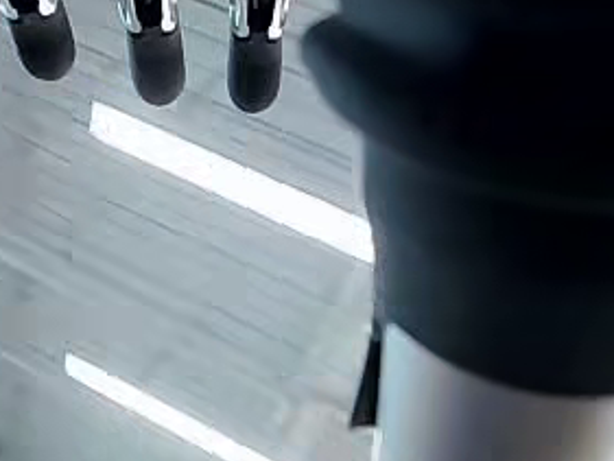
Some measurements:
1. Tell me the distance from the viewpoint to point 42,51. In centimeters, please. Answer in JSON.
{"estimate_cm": 17.3}
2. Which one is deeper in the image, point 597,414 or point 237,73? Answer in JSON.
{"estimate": "point 237,73"}
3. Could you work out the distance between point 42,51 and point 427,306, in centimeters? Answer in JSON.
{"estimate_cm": 14.8}
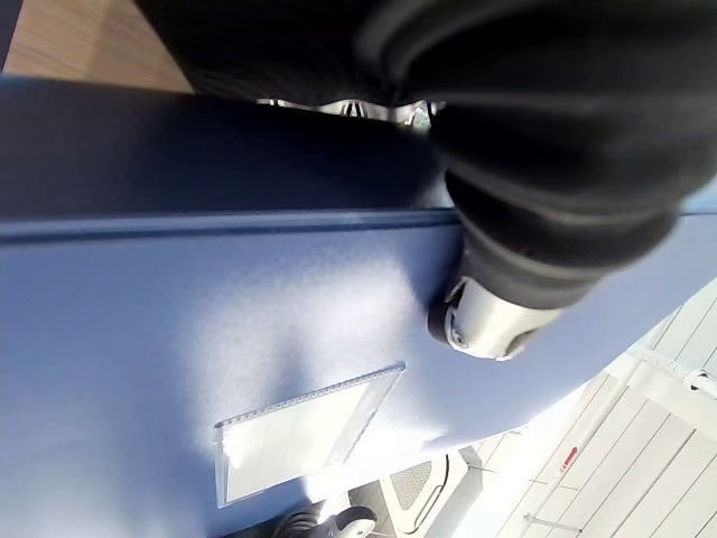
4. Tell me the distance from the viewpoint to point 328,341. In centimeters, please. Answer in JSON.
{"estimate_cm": 9.1}
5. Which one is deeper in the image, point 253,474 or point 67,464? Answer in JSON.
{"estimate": "point 253,474"}
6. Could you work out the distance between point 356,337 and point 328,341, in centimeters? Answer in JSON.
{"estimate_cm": 0.8}
